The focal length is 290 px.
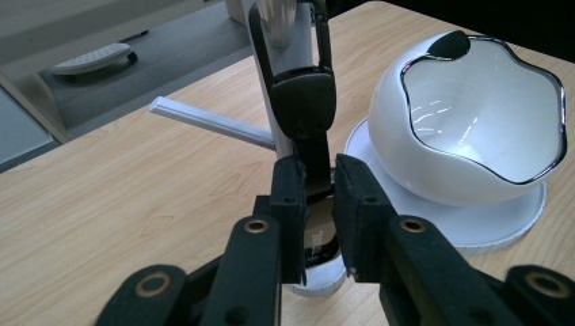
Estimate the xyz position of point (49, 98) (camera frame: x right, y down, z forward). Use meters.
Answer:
(-1.148, -0.310, 1.411)

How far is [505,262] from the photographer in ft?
0.71

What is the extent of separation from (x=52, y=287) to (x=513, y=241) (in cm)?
36.8

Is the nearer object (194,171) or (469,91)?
(469,91)

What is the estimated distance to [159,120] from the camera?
0.37m

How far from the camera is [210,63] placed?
157.0 cm

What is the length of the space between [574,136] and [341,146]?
0.747 ft

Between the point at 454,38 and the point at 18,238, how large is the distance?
0.41 metres

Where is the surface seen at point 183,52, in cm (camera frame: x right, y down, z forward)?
(-58.7, -63.1, 167.7)

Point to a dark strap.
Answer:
(303, 102)

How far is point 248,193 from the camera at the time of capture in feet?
0.92

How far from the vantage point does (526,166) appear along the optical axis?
8.18 inches

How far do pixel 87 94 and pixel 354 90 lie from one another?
5.244ft

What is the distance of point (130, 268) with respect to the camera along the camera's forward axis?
0.798 ft

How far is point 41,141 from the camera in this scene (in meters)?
1.17

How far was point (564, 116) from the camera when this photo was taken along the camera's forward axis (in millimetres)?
206

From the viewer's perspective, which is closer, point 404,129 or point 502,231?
point 404,129
